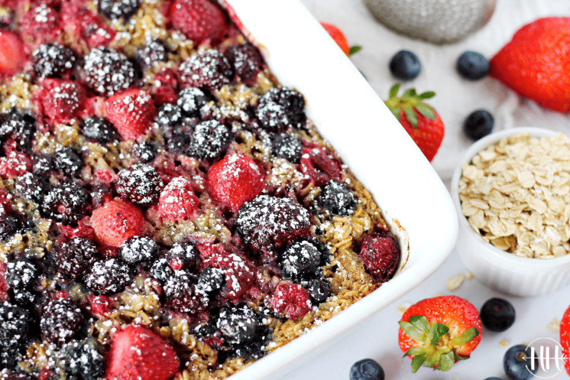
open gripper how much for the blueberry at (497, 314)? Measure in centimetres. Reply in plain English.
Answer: About 1.4 centimetres.
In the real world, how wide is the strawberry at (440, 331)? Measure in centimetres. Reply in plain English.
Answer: I'd put it at 3.2 centimetres.
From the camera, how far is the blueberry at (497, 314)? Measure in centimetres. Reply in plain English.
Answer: Somewhere near 32.0 centimetres.
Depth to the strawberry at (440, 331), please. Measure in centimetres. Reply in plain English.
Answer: Estimated at 29.0 centimetres.
